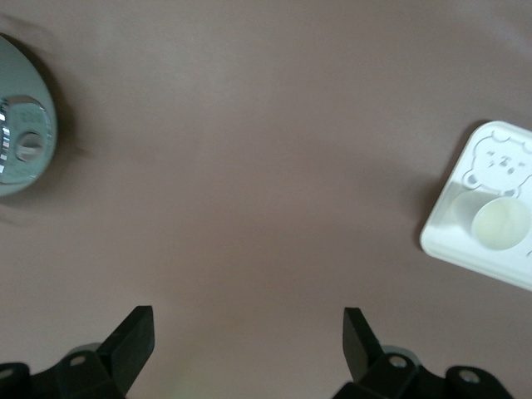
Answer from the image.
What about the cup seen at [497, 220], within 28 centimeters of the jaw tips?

No.

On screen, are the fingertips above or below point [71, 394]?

Above.

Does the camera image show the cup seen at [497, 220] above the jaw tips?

Yes.

